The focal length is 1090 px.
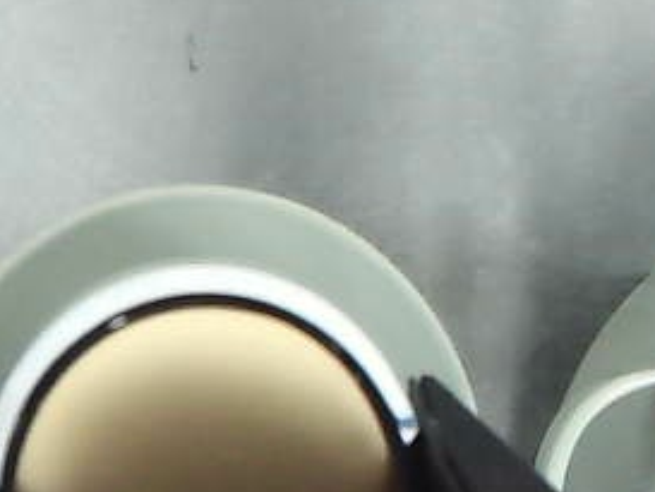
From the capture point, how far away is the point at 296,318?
10.4cm

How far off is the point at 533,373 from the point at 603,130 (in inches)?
3.79

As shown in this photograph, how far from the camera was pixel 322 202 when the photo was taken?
0.409 m

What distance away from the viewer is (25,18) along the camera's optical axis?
1.325 ft

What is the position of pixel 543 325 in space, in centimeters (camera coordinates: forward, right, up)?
(41.0, 7.8, -2.8)

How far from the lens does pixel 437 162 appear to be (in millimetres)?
416

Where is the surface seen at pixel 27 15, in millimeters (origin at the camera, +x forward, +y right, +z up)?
(404, -115, 88)

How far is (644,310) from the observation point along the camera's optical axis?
0.379 meters

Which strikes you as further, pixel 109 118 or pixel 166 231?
pixel 109 118

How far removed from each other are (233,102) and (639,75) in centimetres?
15.6

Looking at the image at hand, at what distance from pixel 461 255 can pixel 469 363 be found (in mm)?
39

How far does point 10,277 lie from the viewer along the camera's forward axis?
127 millimetres

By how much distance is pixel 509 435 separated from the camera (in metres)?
0.405

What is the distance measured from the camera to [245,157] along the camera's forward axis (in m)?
0.408

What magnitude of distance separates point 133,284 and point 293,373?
17 mm

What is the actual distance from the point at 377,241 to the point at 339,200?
21mm

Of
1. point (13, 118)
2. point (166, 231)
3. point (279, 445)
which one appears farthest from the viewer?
point (13, 118)

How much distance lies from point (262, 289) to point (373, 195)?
1.015 feet

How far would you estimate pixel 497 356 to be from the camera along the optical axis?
0.407m

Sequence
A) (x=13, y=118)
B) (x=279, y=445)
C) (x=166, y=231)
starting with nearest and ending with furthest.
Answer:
(x=279, y=445) → (x=166, y=231) → (x=13, y=118)

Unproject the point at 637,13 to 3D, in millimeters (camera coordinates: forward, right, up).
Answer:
(433, 120, 91)

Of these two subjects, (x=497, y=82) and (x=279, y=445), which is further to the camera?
(x=497, y=82)
